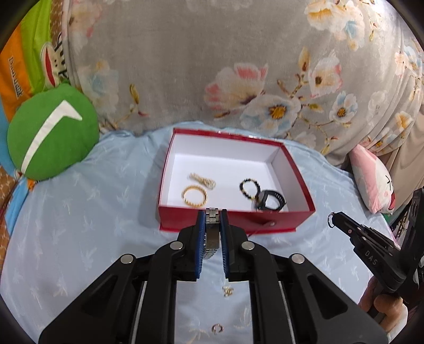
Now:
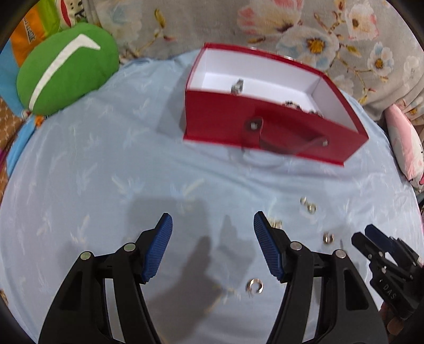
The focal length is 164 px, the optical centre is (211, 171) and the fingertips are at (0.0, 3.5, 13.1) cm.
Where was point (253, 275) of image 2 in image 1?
[215, 322]
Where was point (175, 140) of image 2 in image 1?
[153, 231]
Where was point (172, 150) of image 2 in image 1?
[152, 239]
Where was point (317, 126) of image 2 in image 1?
[264, 216]
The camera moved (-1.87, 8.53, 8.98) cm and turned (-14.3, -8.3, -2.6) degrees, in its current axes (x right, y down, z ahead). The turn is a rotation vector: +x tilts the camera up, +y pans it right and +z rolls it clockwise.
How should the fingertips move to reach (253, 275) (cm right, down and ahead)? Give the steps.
In image 1: (215, 322)
Lens distortion: too large to triangulate
Estimated depth ≈ 15.0 cm
Right of the camera ≈ 4.6 cm
Down from the camera ≈ 11.5 cm
From the fingertips = (right, down, depth) - fingertips = (4.6, 11.5, 15.0) - (0.0, 3.5, 13.1) = (4.6, 8.0, 1.9) cm
Between the fingers? no
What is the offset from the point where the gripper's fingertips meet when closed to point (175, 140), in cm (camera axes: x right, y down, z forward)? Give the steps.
In image 1: (153, 231)
Lens distortion: too large to triangulate
Estimated depth ≈ 24.8 cm
Right of the camera ≈ -5.8 cm
Down from the camera ≈ -5.0 cm
From the fingertips = (right, down, depth) - fingertips = (-5.8, -5.0, 24.8) - (0.0, 3.5, 13.1) = (-5.8, -8.5, 11.7) cm
Between the fingers? no
